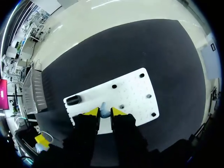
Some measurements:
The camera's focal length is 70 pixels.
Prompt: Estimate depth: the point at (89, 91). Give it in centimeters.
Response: 21.7

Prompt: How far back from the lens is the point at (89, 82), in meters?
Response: 0.226

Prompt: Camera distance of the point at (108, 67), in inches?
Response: 8.5

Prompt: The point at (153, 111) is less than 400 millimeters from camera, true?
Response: yes

